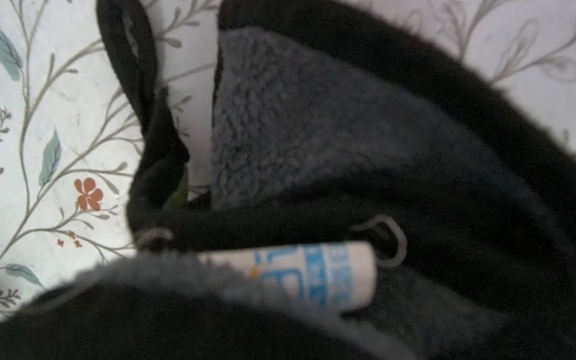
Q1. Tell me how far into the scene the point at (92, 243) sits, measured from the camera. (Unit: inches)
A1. 5 inches

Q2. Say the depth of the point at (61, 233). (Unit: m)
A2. 0.14 metres

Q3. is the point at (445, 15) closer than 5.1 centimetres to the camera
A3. no

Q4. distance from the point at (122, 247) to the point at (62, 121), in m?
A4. 0.06 metres

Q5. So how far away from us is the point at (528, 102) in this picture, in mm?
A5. 95 millimetres

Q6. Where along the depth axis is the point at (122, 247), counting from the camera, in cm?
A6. 14 centimetres

